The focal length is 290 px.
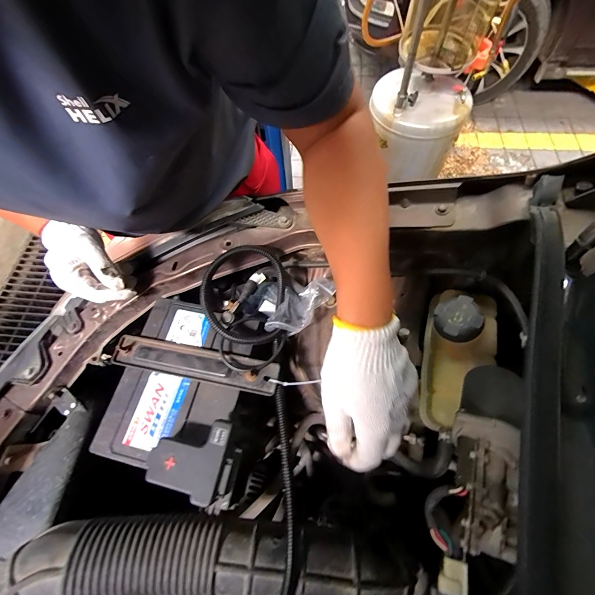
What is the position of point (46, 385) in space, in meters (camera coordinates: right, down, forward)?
(-0.410, 0.143, 0.479)

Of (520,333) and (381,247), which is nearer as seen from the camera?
(381,247)

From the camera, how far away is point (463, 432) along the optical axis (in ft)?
0.89

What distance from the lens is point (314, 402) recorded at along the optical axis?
45.8 cm

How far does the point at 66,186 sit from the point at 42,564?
38.0 cm

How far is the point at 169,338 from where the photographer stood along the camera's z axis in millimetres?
411

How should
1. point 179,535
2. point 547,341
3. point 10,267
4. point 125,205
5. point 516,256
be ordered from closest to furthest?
point 547,341, point 125,205, point 179,535, point 516,256, point 10,267

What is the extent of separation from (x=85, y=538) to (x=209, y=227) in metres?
0.41

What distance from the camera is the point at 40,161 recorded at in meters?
0.22

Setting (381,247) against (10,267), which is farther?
(10,267)

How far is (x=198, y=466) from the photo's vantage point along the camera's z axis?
1.032ft

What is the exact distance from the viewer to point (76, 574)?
29.8 centimetres

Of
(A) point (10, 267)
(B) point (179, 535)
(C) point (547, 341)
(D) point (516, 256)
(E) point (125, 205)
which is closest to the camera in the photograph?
(C) point (547, 341)

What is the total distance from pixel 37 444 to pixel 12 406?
0.07 m

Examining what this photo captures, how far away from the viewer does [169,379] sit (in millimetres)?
386

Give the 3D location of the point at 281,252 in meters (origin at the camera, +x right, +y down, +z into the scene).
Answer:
(-0.024, -0.070, 0.457)

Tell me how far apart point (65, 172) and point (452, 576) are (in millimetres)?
458

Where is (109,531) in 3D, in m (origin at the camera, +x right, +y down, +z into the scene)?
(-0.210, 0.261, 0.328)

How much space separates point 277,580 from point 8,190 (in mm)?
455

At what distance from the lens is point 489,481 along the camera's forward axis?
23.6 centimetres

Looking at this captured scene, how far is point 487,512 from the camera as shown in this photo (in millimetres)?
224

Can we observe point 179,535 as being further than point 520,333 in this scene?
No

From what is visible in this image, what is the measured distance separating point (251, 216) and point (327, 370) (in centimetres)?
27.5
